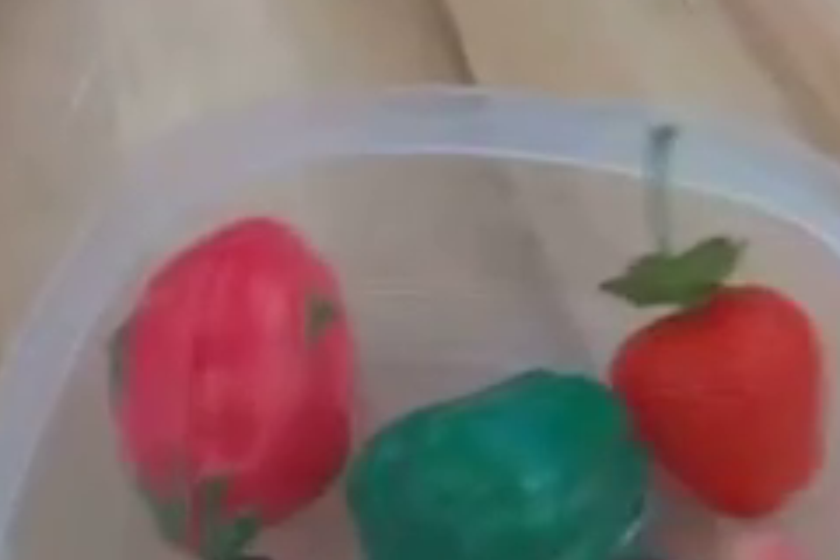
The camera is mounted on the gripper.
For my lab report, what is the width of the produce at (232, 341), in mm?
47 mm.
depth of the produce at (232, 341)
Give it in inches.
8.2 in.
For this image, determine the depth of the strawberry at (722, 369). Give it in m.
0.200 m.
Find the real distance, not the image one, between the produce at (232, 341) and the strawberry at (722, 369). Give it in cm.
8.8 cm.
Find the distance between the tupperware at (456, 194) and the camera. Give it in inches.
10.8 in.
